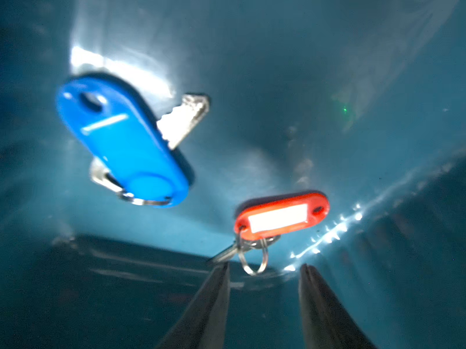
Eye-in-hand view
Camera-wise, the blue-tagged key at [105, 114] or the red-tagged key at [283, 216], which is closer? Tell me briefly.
It looks like the blue-tagged key is nearer.
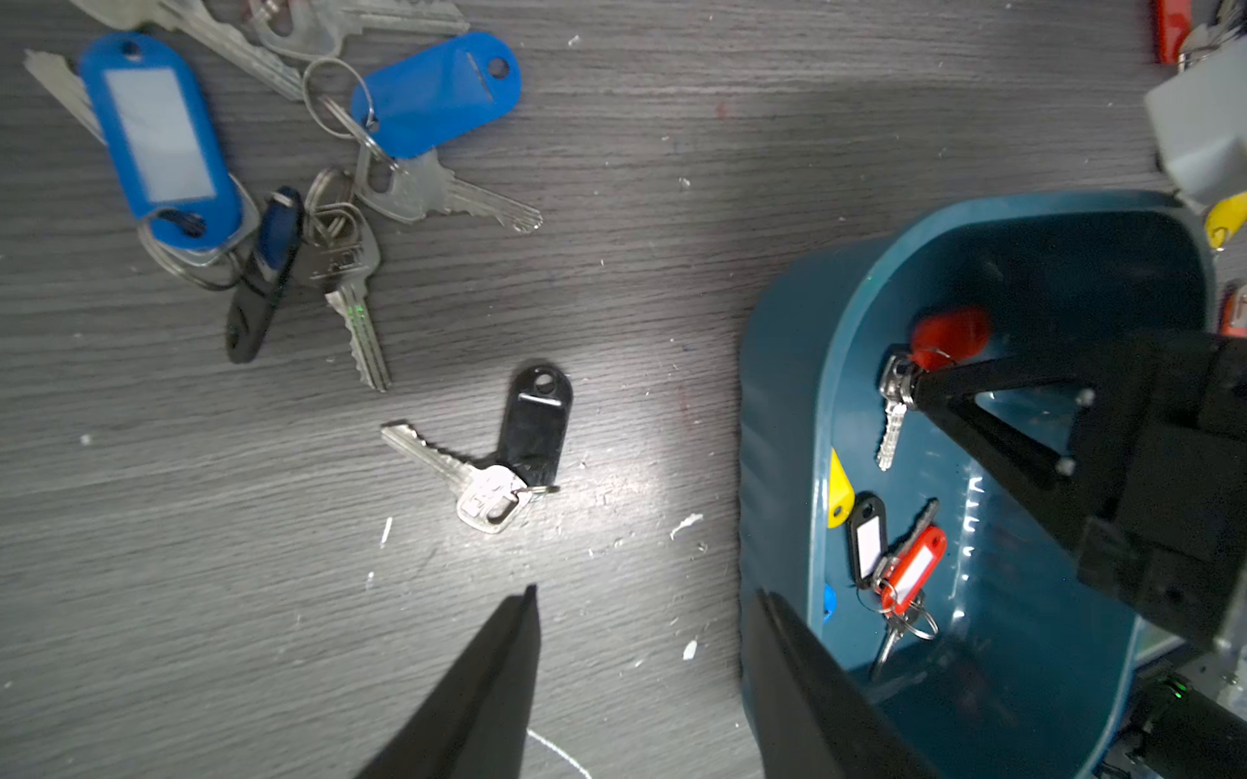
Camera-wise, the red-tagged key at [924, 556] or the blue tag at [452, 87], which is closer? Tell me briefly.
It looks like the blue tag is nearer.
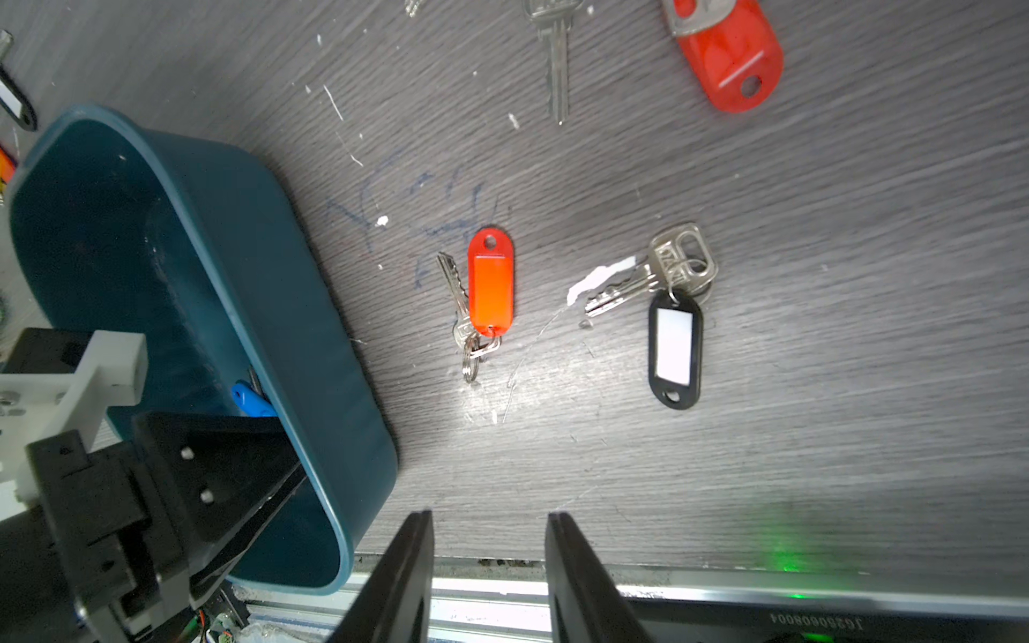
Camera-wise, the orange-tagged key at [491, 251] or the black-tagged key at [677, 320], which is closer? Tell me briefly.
It looks like the black-tagged key is nearer.
